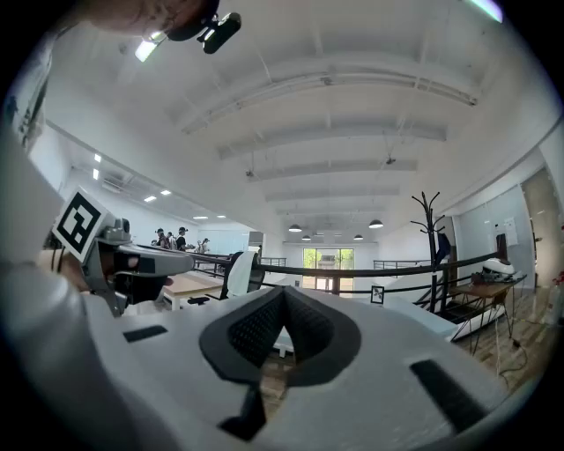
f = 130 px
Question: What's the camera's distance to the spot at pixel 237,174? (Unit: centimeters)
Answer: Approximately 404.6 cm.

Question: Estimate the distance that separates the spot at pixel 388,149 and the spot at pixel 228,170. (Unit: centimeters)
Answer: They're about 444.5 cm apart.

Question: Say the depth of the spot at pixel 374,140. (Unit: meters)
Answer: Roughly 2.423 m from the viewpoint.

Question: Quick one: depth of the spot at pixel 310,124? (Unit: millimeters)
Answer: It's roughly 2381 mm from the lens.

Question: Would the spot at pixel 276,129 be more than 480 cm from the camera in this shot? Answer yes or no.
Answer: No

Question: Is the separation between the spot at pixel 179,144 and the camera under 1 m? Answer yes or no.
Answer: No

